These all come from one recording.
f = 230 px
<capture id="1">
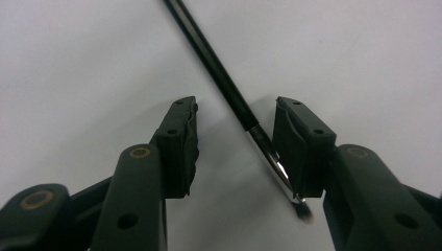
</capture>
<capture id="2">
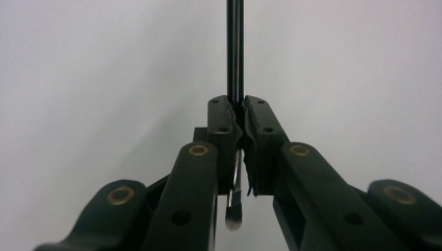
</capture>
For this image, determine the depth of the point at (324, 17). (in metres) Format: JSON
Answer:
{"value_m": 0.170}
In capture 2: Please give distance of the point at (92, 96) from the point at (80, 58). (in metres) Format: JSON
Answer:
{"value_m": 0.028}
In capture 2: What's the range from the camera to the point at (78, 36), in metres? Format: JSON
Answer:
{"value_m": 0.152}
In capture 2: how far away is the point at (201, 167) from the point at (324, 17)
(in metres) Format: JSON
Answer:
{"value_m": 0.162}
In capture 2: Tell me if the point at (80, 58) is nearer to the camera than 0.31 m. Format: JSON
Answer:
{"value": true}
